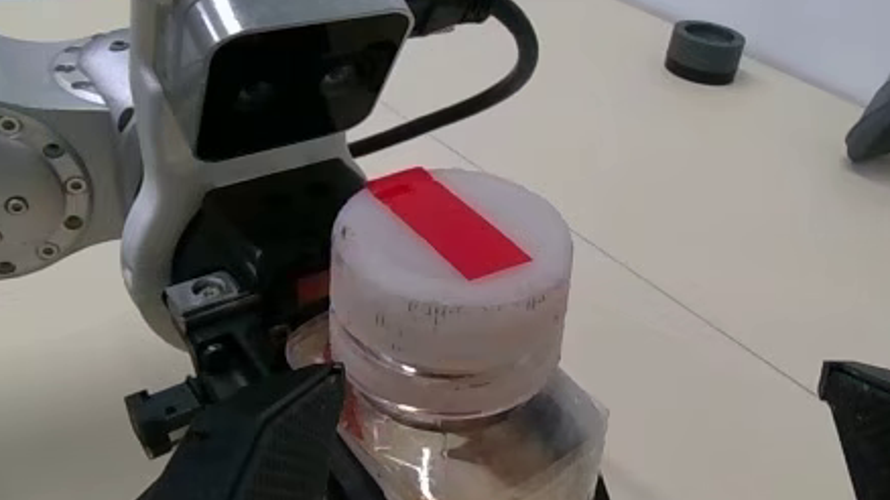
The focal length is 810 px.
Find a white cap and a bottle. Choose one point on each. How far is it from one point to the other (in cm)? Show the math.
White cap: pixel (439, 342), depth ≈ 11.9 cm
Bottle: pixel (480, 442), depth ≈ 13.2 cm
Difference in the image plane ≈ 1.8 cm
Depth difference = 13.2 - 11.9 = 1.3 cm
Distance = sqrt(difference in the image plane^2 + depth difference^2) = sqrt(1.8^2 + 1.3^2) = 2.2 cm
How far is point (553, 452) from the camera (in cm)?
13.7
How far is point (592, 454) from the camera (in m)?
0.144
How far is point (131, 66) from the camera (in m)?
0.162
